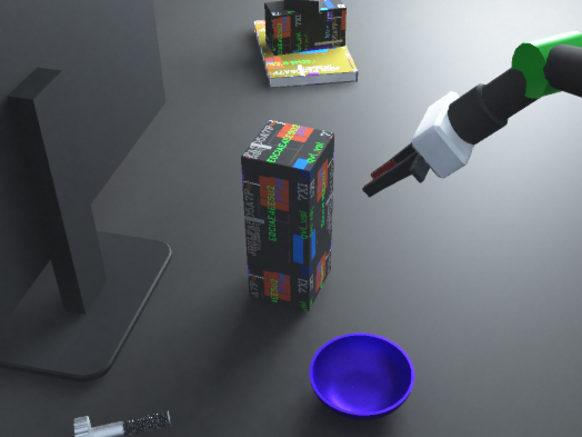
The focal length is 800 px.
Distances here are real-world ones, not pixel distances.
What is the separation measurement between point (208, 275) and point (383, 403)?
10.76 inches

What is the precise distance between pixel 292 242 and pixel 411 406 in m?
0.21

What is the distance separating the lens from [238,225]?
102.3 cm

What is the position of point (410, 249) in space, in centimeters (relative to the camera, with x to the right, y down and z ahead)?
(14.8, 3.9, 98.2)

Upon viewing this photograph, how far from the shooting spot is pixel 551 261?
3.152ft

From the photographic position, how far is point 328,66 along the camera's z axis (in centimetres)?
131.3

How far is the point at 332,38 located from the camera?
1.35 meters

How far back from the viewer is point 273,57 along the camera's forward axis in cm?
133.7

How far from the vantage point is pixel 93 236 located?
0.88 meters

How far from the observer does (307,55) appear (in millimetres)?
1343

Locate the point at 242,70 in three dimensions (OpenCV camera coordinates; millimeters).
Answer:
(-80, -247, 1340)

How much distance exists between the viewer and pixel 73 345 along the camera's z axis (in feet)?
2.81

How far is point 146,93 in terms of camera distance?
3.374 feet

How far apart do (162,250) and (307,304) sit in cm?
19.7

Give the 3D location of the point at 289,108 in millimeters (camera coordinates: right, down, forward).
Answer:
(-2, -172, 1245)
